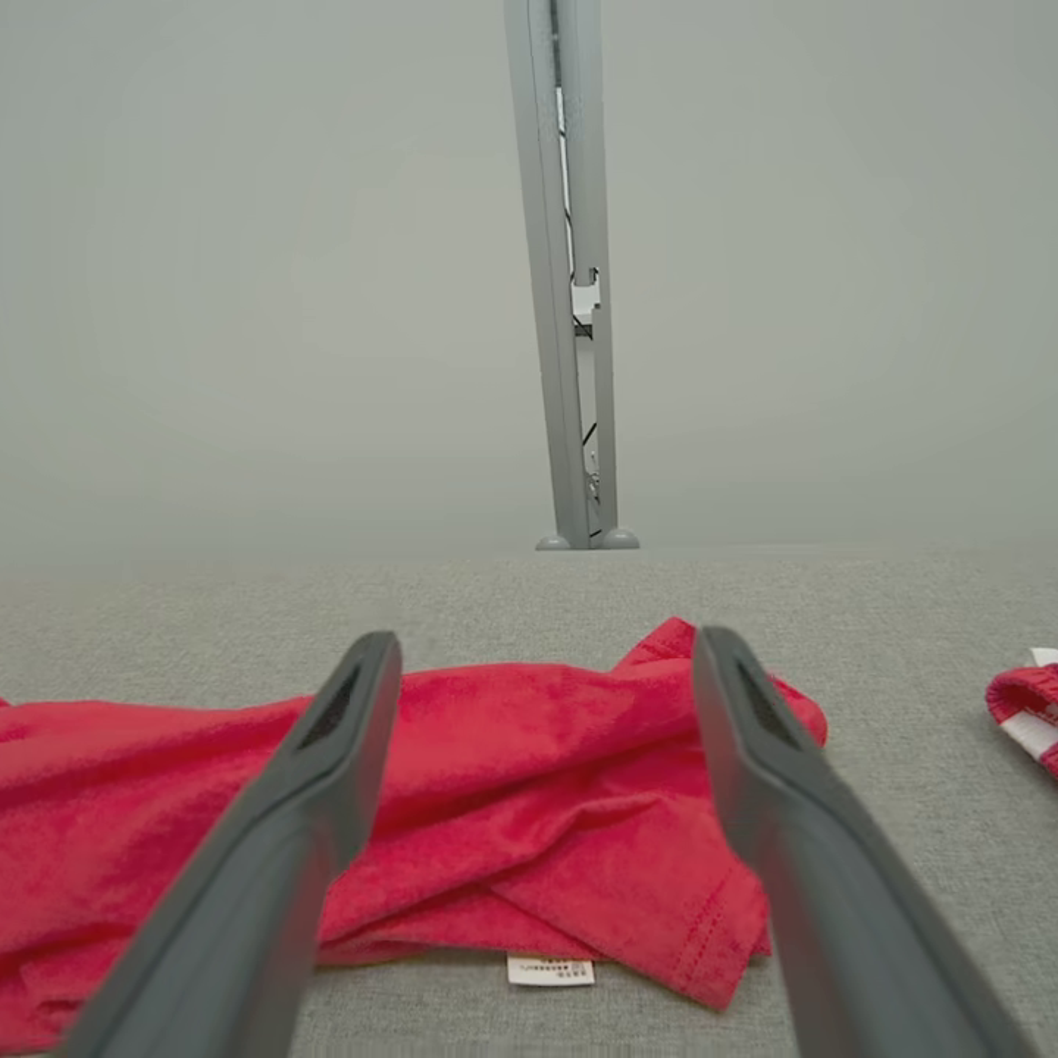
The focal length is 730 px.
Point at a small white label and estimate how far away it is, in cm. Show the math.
Position in the image: (528, 967)
Opposite edges: (509, 968), (593, 976)
Size in pixels = √((593 − 509)² + (976 − 968)²) = 84 px
Actual size ≈ 2.5 cm
Distance = focal length × actual size ÷ size in pixels = 730 × 2.5 ÷ 84 = 21.7 cm
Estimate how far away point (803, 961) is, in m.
0.07
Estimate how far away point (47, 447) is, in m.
0.80
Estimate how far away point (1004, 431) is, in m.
0.67
